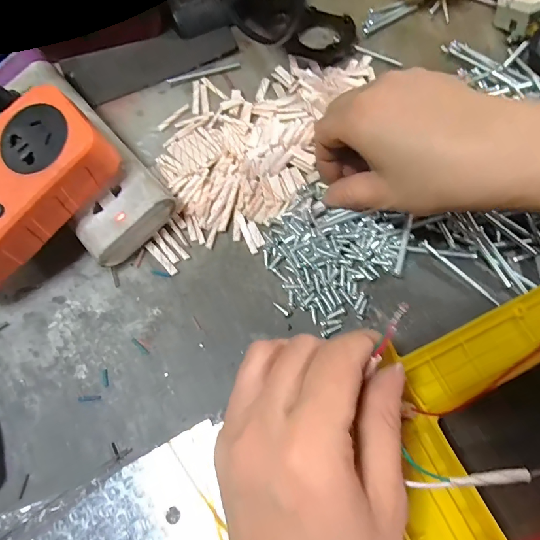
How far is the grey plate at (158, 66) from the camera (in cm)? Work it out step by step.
Edge pixels: (71, 84), (232, 32)
Actual size: about 14.2 cm
Apparent size = sqrt((232 - 71)^2 + (84 - 32)^2) = 169 px
Focal length: about 380 px
Depth = focal length * actual size / apparent size = 380 * 14.2 / 169 = 31.9 cm
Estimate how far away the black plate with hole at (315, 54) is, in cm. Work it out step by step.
Edge pixels: (297, 26), (354, 48)
Actual size: about 5.1 cm
Apparent size = sqrt((354 - 297)^2 + (48 - 26)^2) = 61 px
Depth = focal length * actual size / apparent size = 380 * 5.1 / 61 = 31.8 cm
